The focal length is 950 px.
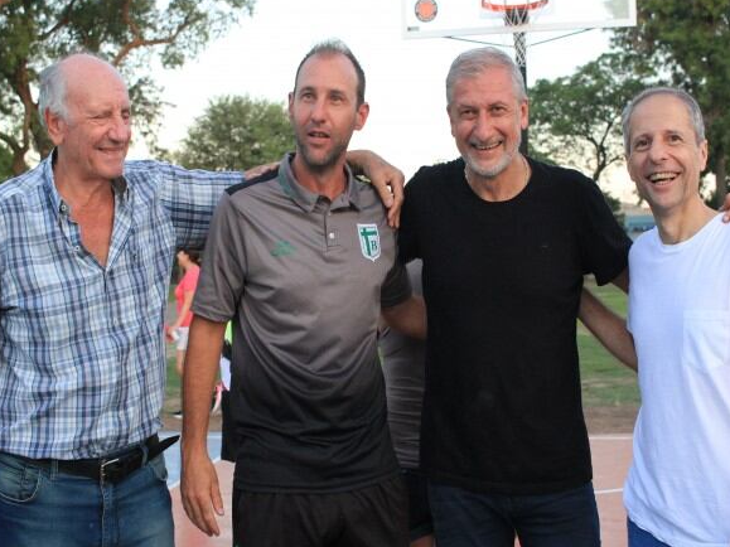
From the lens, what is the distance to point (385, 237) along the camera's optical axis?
3.23 m

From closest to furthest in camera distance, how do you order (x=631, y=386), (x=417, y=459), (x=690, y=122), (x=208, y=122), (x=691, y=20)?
(x=690, y=122)
(x=417, y=459)
(x=631, y=386)
(x=691, y=20)
(x=208, y=122)

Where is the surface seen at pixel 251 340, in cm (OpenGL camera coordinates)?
(-37, -22, -307)

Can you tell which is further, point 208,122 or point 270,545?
point 208,122

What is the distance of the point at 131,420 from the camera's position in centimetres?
302

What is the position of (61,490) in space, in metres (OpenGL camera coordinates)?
(-0.92, -0.66, -2.91)

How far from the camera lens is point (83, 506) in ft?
9.64

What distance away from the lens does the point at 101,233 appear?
3072mm

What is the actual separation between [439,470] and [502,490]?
23 centimetres

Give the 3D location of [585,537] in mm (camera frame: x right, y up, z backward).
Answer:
(724, -867, -3101)

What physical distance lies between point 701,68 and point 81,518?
4023 cm

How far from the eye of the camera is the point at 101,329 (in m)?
2.96

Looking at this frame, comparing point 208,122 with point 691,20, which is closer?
point 691,20

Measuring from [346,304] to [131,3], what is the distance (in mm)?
27395

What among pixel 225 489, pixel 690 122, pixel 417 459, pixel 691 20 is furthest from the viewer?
pixel 691 20

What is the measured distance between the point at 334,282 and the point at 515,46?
35.3ft

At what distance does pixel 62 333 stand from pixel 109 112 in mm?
716

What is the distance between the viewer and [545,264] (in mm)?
3088

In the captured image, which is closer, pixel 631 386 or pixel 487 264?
pixel 487 264

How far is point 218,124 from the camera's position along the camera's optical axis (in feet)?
201

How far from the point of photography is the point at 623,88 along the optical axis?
5333 centimetres

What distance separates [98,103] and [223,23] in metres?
27.7

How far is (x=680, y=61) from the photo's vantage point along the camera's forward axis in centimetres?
4052
